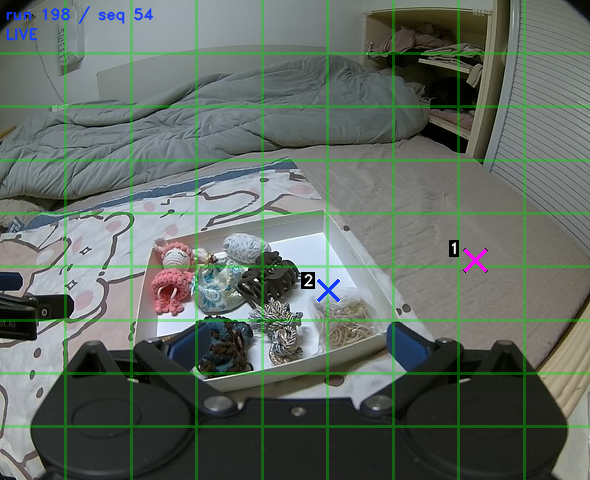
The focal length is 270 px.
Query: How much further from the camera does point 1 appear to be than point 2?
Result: 8 centimeters.
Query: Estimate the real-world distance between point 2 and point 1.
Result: 33 centimeters.
